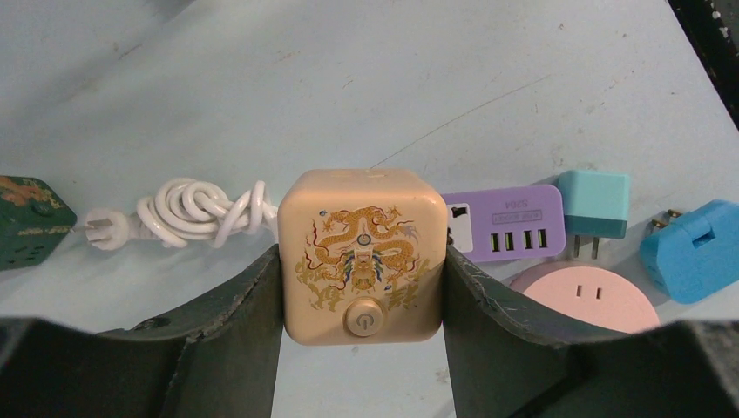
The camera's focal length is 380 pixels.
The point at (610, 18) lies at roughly eleven inches from the camera.
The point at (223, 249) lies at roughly twelve inches from the camera.
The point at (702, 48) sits ten inches from the camera.
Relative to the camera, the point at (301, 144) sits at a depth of twelve inches.
